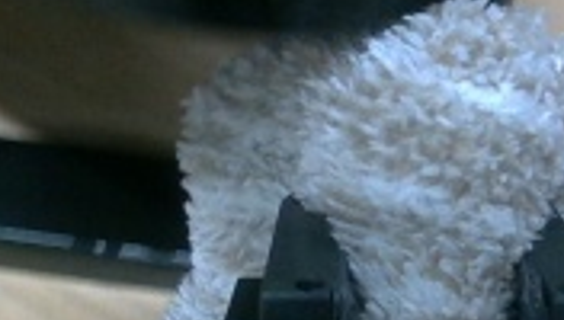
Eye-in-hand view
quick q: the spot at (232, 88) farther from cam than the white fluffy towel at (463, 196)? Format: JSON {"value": true}
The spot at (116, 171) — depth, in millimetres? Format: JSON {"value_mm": 170}
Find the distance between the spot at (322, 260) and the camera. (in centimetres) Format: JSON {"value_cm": 8.5}
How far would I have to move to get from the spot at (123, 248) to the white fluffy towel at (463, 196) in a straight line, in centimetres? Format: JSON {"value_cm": 9.1}
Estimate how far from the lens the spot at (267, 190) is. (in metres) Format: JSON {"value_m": 0.110}
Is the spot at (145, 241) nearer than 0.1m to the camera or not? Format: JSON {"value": false}
